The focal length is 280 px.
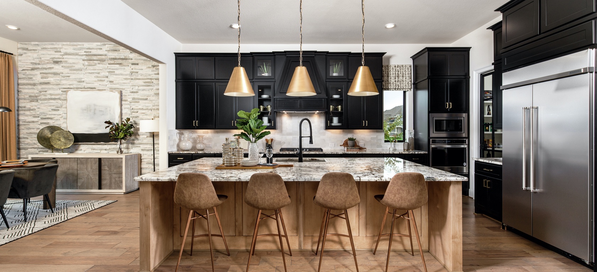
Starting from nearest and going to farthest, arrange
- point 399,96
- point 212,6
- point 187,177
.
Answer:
point 187,177 < point 212,6 < point 399,96

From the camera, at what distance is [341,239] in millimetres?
2885

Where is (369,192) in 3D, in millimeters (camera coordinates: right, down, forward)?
(712, 565, 2840)

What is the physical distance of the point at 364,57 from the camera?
18.3 ft

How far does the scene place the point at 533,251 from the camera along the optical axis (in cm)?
284

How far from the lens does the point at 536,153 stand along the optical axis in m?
2.90

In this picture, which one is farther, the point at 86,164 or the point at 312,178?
the point at 86,164

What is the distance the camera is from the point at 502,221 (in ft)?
11.5

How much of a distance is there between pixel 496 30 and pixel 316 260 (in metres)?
4.12

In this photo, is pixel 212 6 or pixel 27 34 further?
pixel 27 34

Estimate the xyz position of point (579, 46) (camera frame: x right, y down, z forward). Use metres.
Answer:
(2.45, -0.78, 2.48)

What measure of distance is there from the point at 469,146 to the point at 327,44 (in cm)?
329

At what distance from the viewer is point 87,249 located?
2922 mm

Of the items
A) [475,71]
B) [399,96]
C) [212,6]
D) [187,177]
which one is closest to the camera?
[187,177]

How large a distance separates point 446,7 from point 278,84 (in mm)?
2976

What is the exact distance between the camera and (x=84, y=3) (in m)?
3.17

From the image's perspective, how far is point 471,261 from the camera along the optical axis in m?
2.64

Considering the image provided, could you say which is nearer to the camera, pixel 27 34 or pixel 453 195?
pixel 453 195

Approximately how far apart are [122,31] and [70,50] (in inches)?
120

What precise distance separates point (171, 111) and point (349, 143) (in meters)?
3.51

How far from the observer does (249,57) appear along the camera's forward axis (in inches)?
217

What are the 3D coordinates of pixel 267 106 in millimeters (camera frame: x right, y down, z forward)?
(-602, -578, 5562)

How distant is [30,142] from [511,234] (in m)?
8.49
